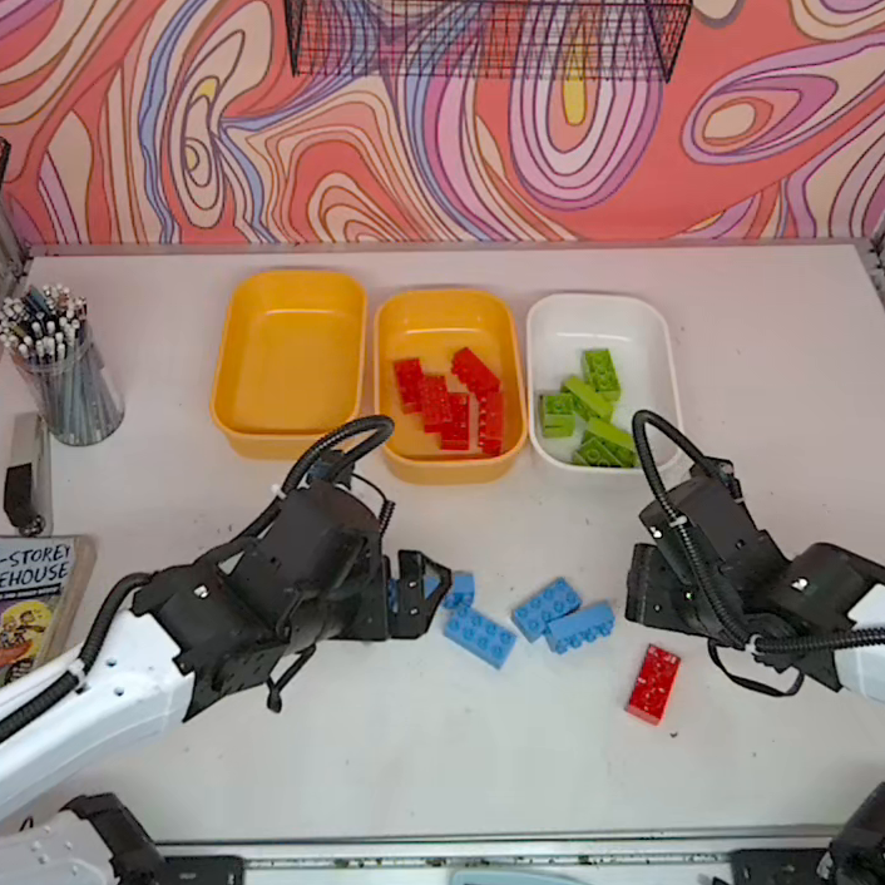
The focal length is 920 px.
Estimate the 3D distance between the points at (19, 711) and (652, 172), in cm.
98.0
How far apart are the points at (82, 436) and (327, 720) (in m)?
0.42
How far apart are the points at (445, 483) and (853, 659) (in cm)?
50.7
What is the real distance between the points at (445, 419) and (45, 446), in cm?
45.1
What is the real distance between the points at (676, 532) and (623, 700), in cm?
27.9
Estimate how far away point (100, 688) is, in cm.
50.7
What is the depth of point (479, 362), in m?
1.09
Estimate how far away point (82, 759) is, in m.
0.50
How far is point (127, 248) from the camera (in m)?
1.29
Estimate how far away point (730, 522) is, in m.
0.65
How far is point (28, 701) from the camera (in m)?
0.48
